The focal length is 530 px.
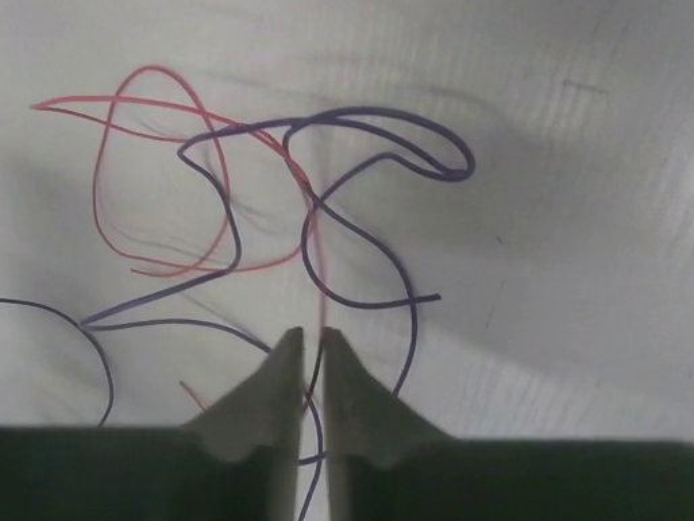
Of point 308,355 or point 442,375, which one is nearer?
point 442,375

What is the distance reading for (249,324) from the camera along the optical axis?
201 millimetres

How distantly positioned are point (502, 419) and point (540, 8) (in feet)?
0.379

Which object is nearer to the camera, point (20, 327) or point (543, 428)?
point (543, 428)

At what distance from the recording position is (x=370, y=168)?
0.163m

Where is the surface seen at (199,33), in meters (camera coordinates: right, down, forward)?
(-0.050, -0.076, 0.177)

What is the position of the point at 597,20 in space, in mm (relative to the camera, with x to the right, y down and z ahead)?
(58, -56, 129)

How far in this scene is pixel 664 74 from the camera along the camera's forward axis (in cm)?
12.6

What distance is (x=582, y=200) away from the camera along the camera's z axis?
140 mm

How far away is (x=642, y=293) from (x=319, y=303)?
0.097m

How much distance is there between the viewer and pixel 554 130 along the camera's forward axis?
5.45 inches

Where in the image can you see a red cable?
(96,197)

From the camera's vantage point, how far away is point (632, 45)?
12.7 cm

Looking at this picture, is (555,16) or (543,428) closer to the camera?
(555,16)

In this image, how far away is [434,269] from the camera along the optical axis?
0.162 metres

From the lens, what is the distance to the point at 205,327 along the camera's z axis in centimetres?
21.2

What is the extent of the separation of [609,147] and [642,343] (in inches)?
2.05
